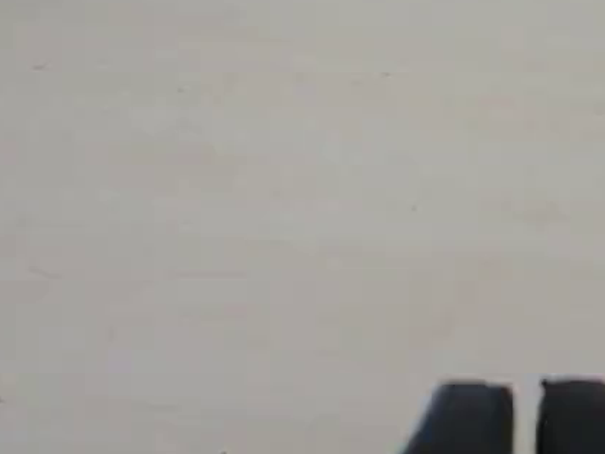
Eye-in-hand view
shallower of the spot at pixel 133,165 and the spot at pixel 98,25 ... spot at pixel 133,165
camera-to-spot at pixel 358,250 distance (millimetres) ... 445
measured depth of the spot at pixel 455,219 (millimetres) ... 462
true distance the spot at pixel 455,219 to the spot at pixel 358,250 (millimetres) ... 41
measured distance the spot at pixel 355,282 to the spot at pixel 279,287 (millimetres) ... 25
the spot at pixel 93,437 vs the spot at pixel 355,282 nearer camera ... spot at pixel 93,437
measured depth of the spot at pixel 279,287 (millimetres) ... 427
